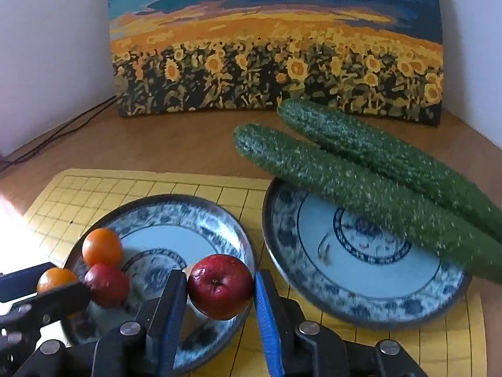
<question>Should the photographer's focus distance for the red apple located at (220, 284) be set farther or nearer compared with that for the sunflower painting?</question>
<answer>nearer</answer>
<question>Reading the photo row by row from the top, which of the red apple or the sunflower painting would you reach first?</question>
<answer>the sunflower painting</answer>
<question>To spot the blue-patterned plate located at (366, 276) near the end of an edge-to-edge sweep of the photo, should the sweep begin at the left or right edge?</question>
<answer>left</answer>
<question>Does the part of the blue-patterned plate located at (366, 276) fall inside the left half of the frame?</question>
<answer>no</answer>
